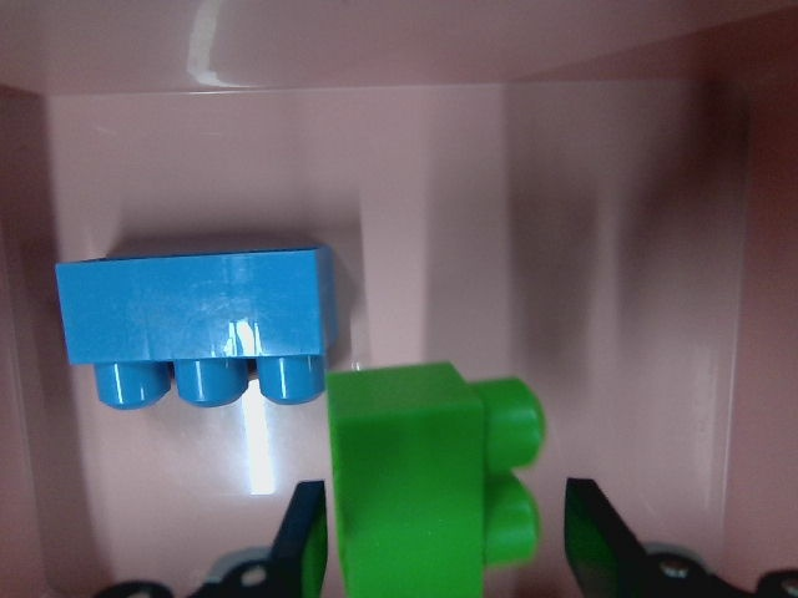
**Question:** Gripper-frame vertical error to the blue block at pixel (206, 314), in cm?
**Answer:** 4.7 up

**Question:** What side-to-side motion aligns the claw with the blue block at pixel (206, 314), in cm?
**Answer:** 8.1 to the left

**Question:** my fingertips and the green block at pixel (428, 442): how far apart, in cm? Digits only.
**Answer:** 3.7

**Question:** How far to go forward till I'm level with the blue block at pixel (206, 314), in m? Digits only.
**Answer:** 0.051

